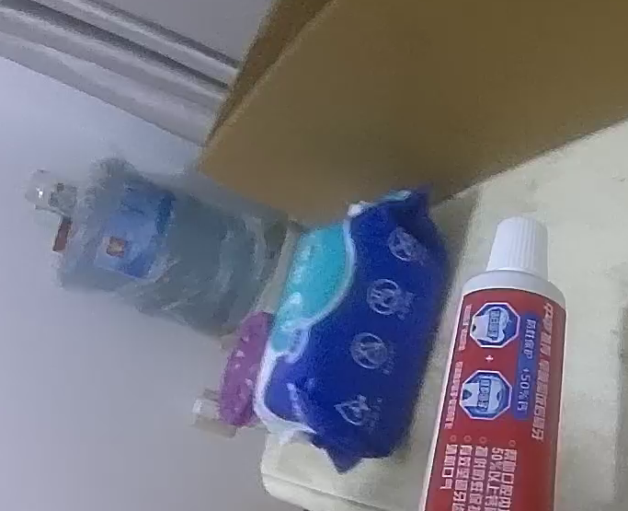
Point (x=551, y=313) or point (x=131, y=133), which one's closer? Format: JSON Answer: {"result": "point (x=551, y=313)"}
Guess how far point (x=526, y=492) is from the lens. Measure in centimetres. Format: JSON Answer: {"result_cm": 11.9}
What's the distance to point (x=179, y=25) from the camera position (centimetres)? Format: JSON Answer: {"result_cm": 85.2}
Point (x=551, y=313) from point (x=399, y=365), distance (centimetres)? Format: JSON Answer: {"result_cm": 19.1}
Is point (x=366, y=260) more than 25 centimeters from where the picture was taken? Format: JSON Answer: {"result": true}
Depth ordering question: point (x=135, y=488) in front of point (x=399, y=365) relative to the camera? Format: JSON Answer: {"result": false}
